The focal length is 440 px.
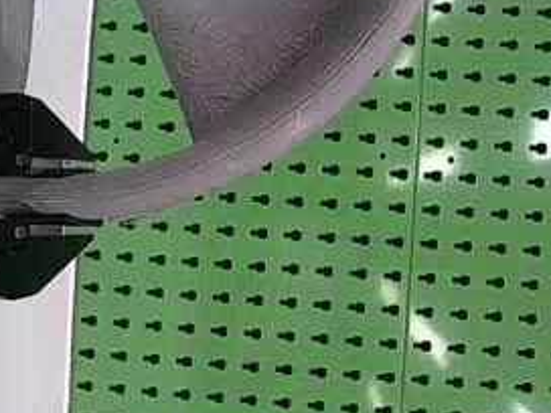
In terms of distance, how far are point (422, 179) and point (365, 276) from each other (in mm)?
165

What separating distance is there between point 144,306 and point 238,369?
6.56 inches

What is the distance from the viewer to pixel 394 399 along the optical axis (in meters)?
0.642

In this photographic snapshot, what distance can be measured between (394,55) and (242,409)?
569mm

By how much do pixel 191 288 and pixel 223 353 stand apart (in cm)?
10.7

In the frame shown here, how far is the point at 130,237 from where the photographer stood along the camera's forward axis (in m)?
0.653

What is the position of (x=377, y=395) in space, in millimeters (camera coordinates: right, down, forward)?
(148, 276, 643)

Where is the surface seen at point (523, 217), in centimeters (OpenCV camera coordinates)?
(36.0, 1.6, 63.7)

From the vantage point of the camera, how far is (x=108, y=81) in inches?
25.67

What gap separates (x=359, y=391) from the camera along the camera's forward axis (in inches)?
25.33

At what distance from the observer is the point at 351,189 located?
2.114ft

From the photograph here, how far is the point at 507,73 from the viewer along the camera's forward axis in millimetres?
635

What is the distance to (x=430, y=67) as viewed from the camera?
63.8 cm

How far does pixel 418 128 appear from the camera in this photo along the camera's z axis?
640 mm

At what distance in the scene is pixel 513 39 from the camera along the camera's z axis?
0.634m

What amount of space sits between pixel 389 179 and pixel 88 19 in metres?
0.509

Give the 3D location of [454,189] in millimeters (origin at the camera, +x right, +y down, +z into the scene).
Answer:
(261, -25, 640)

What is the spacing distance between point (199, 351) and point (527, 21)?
2.248 feet
